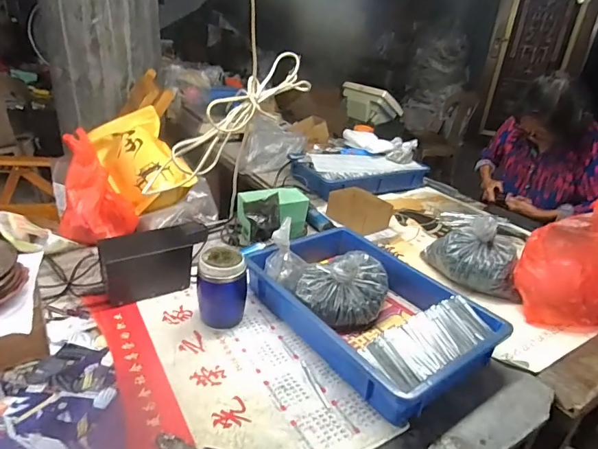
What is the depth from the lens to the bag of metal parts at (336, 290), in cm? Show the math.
Opposite edges: (295, 289), (389, 289)
Real size across the view ≈ 18.0 cm
Apparent size = 389 - 295 = 94 px
Focal length ≈ 410 px
Depth = focal length · real size / apparent size = 410 · 18.0 / 94 = 78.5 cm
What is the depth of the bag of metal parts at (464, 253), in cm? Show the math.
Opposite edges: (421, 255), (517, 255)
Real size across the view ≈ 21.4 cm
Apparent size = 517 - 421 = 96 px
Depth = focal length · real size / apparent size = 410 · 21.4 / 96 = 91.4 cm
